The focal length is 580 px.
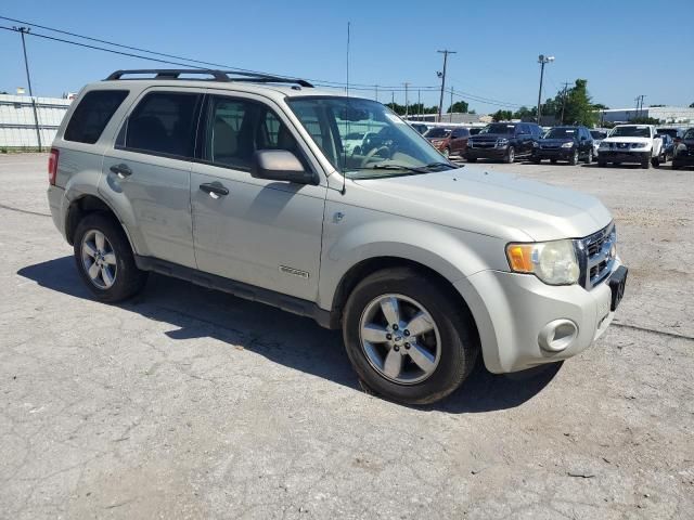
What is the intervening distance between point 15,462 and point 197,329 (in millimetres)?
1869

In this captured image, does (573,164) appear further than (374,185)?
Yes

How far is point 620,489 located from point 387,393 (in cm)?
134

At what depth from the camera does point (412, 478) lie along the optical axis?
281 centimetres

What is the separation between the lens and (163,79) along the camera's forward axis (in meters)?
4.76

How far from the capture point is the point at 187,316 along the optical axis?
4.90 meters

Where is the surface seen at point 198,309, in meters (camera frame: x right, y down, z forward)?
(-1.30, 0.43, 5.09)

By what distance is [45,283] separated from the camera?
583 cm

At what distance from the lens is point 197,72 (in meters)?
4.65

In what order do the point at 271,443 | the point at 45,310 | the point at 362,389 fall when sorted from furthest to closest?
the point at 45,310
the point at 362,389
the point at 271,443

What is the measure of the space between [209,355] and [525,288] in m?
2.28

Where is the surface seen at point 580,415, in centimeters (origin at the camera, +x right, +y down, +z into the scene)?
(139, 92, 343)

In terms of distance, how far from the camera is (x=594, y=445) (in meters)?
3.12

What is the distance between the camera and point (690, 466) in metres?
2.94

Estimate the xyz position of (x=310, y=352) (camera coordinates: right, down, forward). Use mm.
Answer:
(-266, 680, 4238)

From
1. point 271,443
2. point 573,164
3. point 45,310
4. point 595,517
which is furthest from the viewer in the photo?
point 573,164

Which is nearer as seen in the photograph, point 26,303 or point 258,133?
point 258,133

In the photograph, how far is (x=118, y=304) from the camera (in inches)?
203

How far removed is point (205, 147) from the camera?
429 cm

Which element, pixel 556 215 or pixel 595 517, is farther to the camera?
pixel 556 215

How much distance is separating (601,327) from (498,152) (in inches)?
900

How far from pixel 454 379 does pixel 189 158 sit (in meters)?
2.54

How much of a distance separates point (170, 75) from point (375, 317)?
9.42 ft
